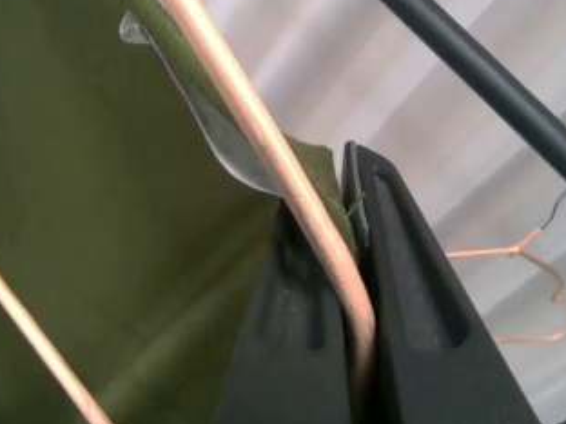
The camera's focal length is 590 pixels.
In the actual world, the spot at pixel x=508, y=154 is how far from the spot at pixel x=322, y=11, in m?
0.434m

The spot at pixel x=312, y=46 is less than 0.5m from camera, true? Return a boolean.
false

How far back from the lens is the spot at pixel x=508, y=154, in m?
1.021m

is the spot at pixel x=530, y=205 nearer to camera compared to the spot at pixel x=294, y=107
Return a boolean.
true

